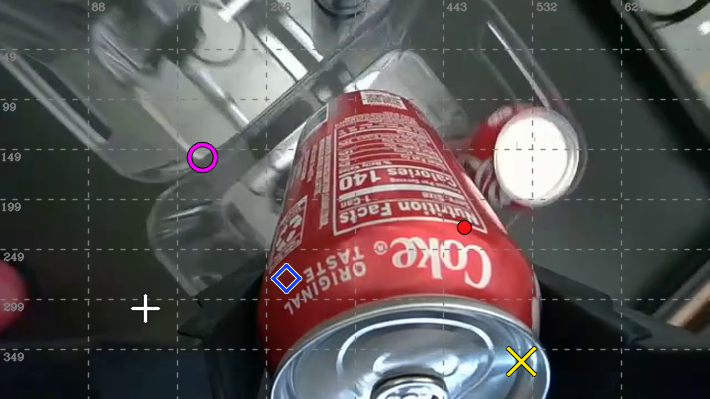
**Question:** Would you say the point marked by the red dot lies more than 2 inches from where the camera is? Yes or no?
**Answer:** yes

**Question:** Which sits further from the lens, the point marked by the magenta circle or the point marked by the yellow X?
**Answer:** The point marked by the magenta circle.

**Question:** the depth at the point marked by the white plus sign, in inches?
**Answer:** Roughly 12.6 inches.

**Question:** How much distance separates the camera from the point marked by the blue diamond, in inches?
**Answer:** The depth is 2.8 inches.

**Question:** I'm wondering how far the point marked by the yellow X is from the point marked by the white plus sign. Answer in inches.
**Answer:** 13.3 inches or so.

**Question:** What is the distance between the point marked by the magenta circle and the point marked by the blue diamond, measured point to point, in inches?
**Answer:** roughly 10.8 inches

